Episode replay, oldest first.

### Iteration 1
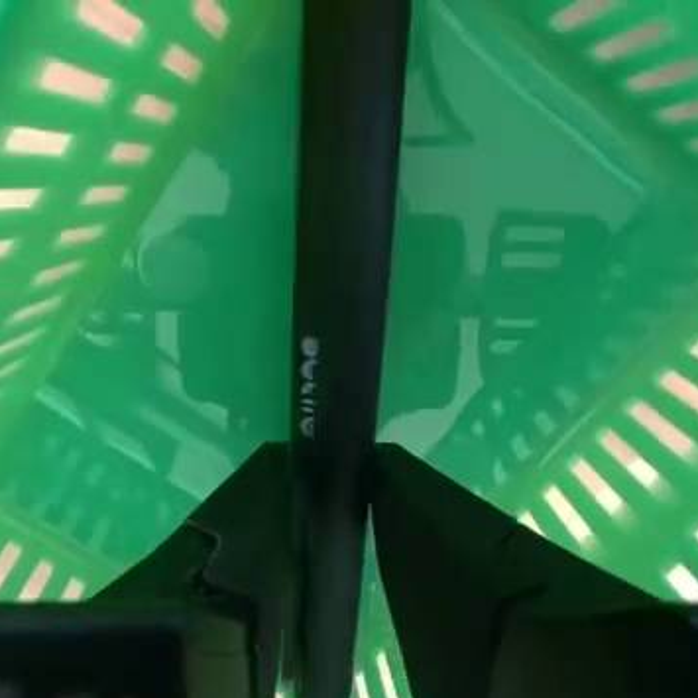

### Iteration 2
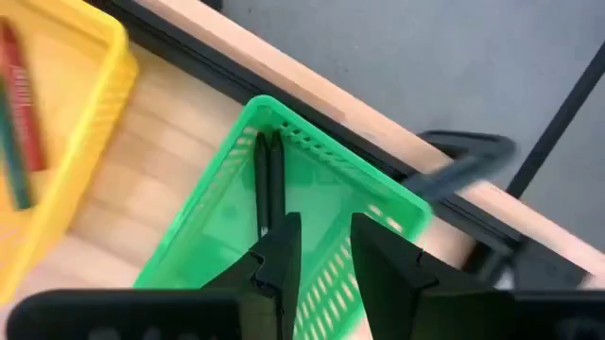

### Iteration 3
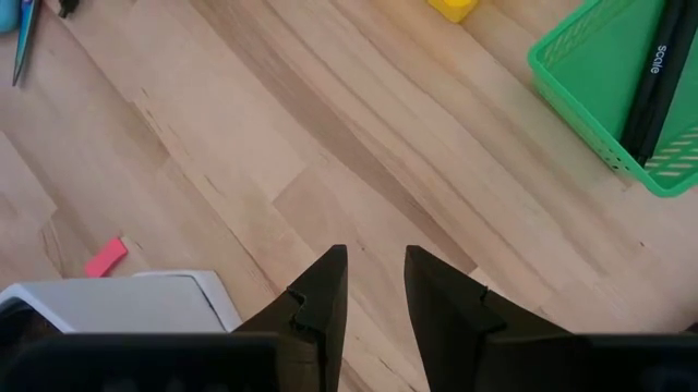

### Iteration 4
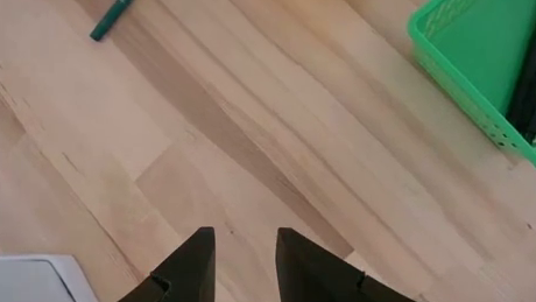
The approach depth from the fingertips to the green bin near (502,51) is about 6.3 inches.
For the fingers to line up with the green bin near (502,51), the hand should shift 7.0 inches right.
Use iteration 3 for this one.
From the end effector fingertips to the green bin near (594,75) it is 9.4 inches.
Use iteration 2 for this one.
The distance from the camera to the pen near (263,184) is 7.9 inches.
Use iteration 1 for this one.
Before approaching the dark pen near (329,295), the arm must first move 0.1 inches left and 1.3 inches up.
